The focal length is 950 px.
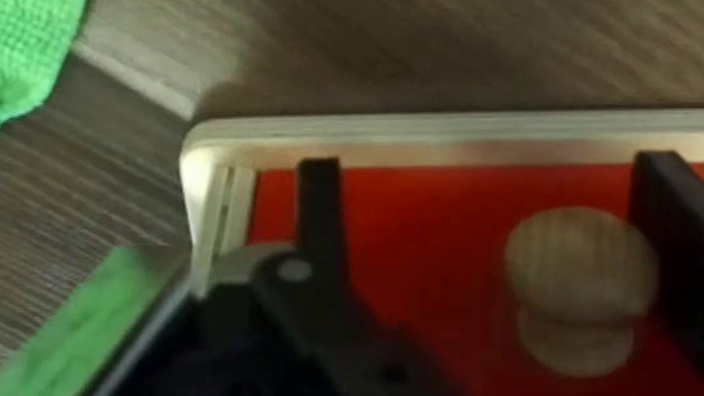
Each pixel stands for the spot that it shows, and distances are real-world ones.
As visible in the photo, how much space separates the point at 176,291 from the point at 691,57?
0.410 ft

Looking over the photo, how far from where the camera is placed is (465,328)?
16.5cm

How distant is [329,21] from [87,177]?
0.072 m

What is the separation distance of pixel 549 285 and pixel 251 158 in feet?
0.234

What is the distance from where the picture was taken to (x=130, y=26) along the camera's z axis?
197 millimetres

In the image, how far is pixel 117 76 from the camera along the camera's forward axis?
0.205 meters

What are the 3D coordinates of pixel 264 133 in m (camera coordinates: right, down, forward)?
(-0.018, -0.014, 0.200)

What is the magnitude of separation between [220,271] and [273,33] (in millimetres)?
80

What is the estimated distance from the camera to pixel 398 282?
6.80 inches

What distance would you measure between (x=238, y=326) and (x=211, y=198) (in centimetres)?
7.5

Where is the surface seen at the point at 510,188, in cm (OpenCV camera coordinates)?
(3.1, -0.2, 19.1)

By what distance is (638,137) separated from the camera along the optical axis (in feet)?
0.636

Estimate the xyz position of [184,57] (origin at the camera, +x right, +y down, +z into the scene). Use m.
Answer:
(-0.036, -0.030, 0.201)

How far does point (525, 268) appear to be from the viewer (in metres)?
0.161

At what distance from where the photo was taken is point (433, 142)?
0.194 m

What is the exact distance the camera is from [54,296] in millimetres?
249

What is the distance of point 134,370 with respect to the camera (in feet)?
0.349

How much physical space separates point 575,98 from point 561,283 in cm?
5.8
